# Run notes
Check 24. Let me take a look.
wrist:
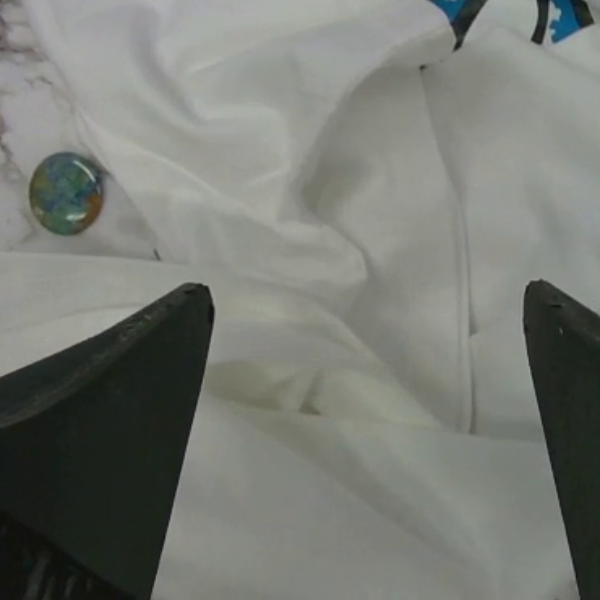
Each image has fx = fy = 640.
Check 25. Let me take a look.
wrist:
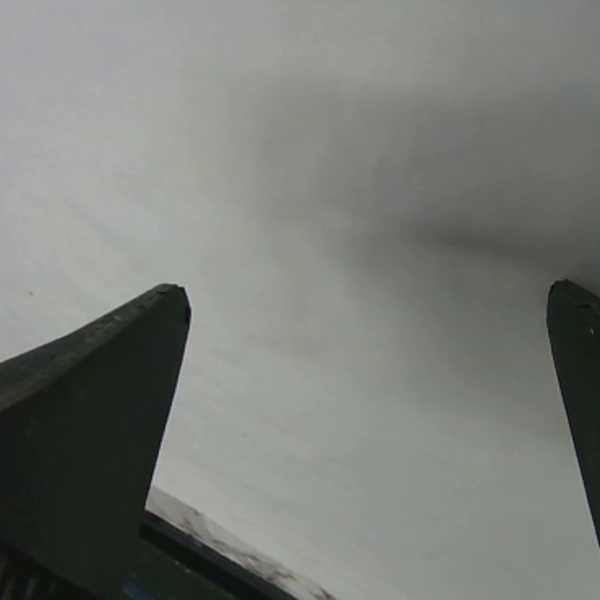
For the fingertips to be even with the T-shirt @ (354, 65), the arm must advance 4.5 cm.
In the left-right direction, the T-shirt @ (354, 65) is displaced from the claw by 0.2 cm left.
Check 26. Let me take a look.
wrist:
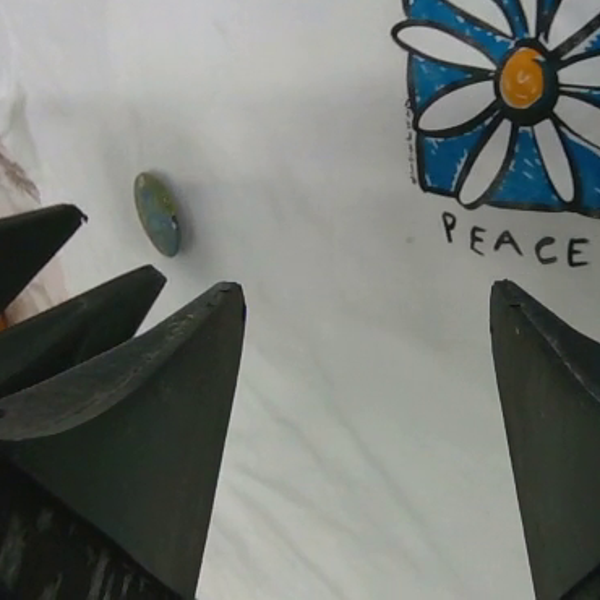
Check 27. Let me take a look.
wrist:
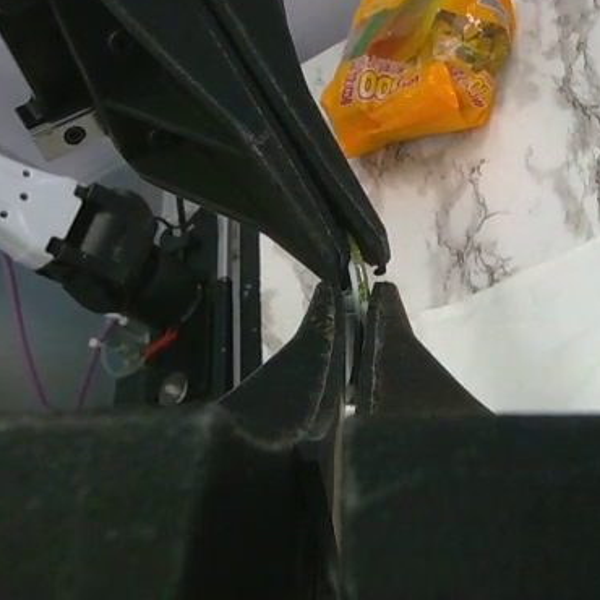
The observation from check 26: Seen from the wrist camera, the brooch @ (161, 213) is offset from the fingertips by 10.2 cm left.
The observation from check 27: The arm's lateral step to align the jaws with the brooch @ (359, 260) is 0.1 cm left.
